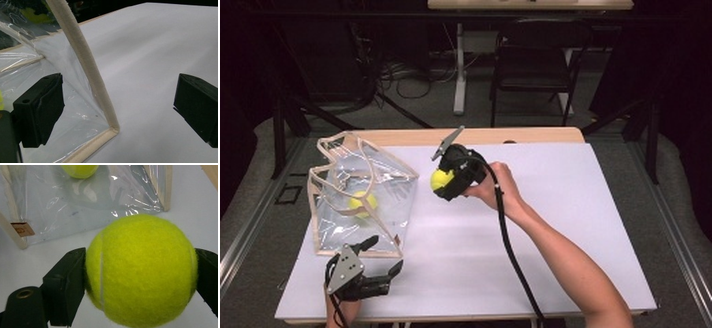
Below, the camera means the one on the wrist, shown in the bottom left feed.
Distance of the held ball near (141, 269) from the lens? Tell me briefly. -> Approximately 7.0 cm.
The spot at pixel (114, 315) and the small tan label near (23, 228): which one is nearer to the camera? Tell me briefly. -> The spot at pixel (114, 315), by the look of it.
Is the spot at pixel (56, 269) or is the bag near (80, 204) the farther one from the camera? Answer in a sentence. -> The bag near (80, 204) is further away.
